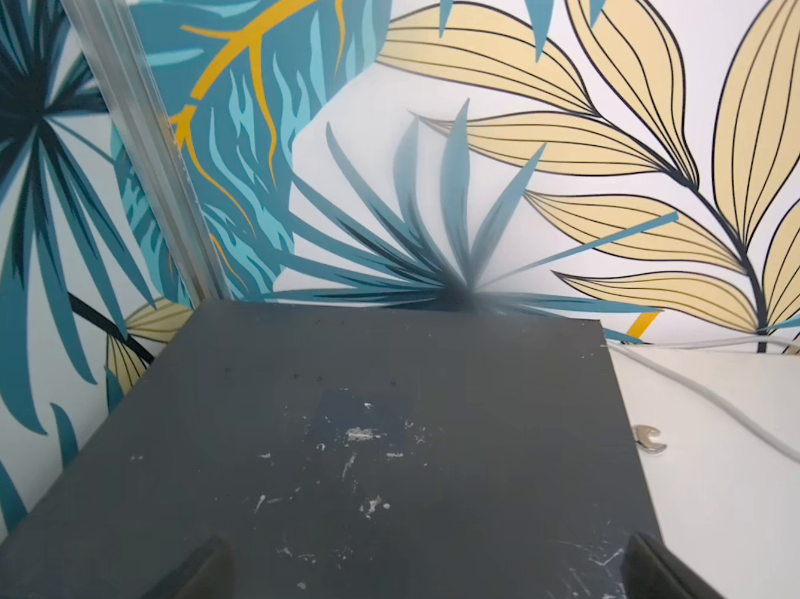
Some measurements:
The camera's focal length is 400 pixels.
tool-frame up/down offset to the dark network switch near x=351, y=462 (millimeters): down: 139
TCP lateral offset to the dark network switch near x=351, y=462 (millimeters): left: 57
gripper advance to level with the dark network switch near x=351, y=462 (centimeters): 16.4
